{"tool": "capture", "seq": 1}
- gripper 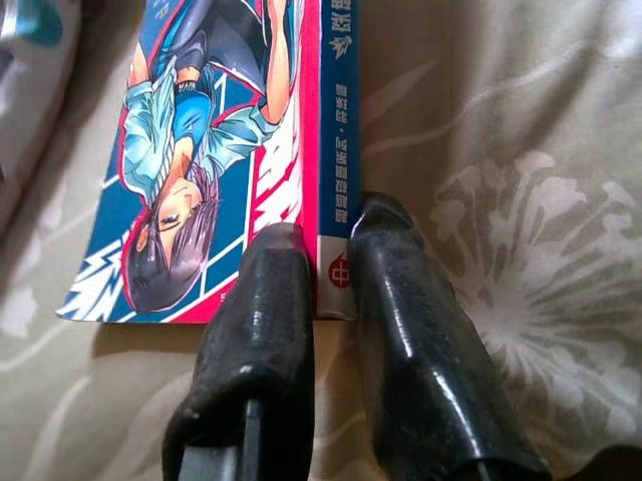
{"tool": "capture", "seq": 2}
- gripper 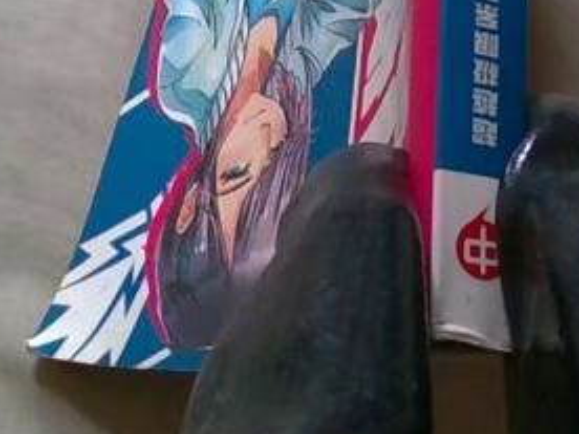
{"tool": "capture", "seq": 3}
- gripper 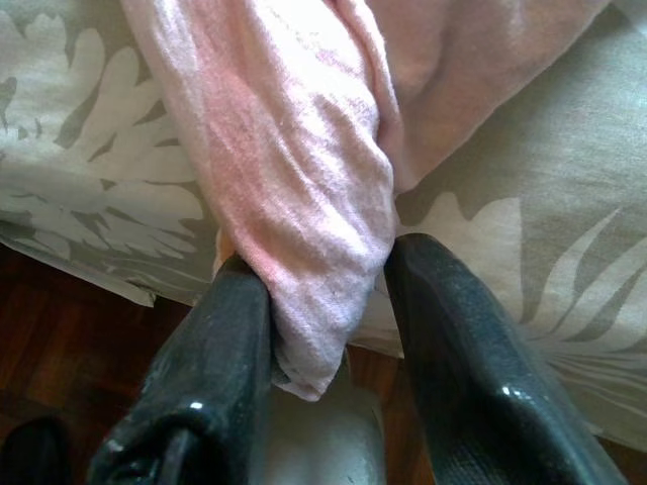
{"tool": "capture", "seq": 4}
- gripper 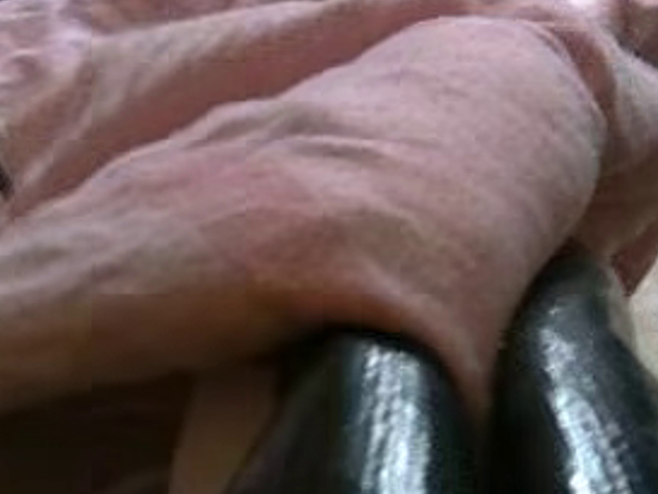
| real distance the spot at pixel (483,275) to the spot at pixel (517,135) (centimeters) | 2 |
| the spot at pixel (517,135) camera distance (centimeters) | 8 |
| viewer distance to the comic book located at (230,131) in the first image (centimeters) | 16 |
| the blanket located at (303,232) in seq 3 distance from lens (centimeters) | 8 |
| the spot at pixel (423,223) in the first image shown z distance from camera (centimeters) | 11 |
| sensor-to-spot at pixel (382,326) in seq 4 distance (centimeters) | 6 |
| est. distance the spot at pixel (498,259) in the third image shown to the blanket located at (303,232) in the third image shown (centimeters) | 6 |
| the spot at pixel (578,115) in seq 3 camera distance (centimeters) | 10 |
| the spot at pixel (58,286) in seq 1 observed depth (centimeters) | 19 |
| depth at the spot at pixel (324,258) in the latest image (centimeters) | 7 |
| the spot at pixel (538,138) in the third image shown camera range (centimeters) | 10 |
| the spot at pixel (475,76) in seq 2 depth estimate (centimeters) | 9 |
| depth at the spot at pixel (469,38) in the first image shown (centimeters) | 12 |
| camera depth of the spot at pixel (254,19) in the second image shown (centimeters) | 19 |
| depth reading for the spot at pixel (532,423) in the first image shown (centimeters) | 10 |
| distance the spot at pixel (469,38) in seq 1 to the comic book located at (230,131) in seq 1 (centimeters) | 9 |
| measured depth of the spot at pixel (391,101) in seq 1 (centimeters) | 12 |
